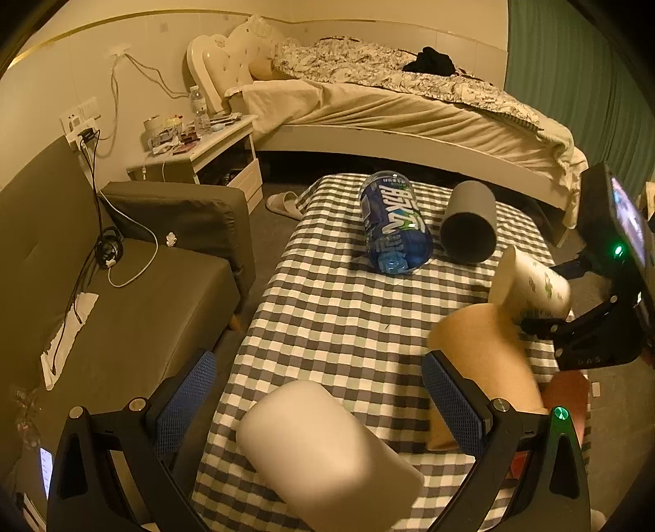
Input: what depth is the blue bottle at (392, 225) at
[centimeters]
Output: Approx. 21.7 centimeters.
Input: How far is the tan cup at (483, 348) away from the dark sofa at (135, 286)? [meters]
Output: Approx. 0.703 meters.
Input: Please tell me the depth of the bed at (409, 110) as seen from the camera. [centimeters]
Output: Approx. 84.8 centimeters.
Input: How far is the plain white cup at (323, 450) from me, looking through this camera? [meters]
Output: Approx. 0.105 meters.
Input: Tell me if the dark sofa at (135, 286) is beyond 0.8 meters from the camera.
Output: No.
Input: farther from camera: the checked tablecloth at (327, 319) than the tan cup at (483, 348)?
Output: Yes.
